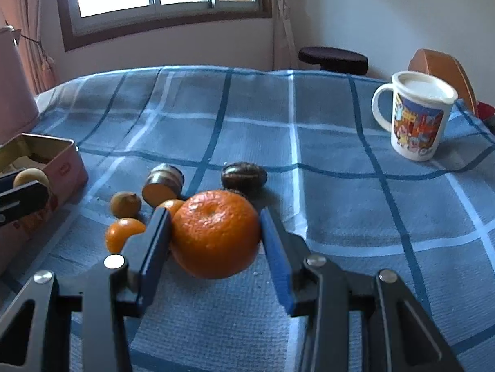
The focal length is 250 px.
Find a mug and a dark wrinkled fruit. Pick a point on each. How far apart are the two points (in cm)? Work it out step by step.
Mug: at (422, 100), depth: about 20.9 cm
Dark wrinkled fruit: at (243, 176), depth: about 22.1 cm
Difference in the image plane: about 22.8 cm
Depth difference = 22.1 - 20.9 = 1.2 cm
Distance = sqrt(difference in the image plane^2 + depth difference^2) = sqrt(22.8^2 + 1.2^2) = 22.8 cm
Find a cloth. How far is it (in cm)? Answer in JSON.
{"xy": [197, 337], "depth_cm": 12.2}
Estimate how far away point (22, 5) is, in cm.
69.3
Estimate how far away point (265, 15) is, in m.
2.08
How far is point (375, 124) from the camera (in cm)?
32.0
